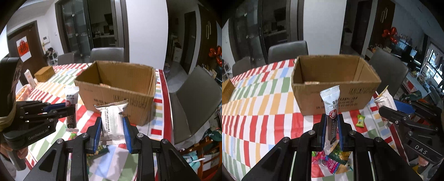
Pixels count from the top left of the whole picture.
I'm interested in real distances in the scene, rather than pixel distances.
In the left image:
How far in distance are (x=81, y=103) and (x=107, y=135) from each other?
11.91 inches

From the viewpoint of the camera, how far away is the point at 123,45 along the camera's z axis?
128.1 centimetres

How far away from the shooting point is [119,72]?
0.33 meters

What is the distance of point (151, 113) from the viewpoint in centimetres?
30.1

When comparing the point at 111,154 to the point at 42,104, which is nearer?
the point at 42,104

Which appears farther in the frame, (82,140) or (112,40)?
(112,40)

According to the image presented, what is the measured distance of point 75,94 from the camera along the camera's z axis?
15.6cm

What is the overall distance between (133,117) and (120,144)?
94mm

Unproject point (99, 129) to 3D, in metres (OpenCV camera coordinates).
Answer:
(-0.015, 0.038, 0.091)

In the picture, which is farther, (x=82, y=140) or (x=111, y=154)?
(x=111, y=154)

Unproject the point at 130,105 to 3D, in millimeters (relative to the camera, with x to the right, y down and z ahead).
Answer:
(46, 23, 209)

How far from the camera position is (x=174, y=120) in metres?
0.49

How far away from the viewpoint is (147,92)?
0.33 metres

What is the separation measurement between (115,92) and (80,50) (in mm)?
1908

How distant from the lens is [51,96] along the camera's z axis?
443 mm

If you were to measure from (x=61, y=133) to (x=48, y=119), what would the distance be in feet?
0.80

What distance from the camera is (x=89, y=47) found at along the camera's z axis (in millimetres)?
1537
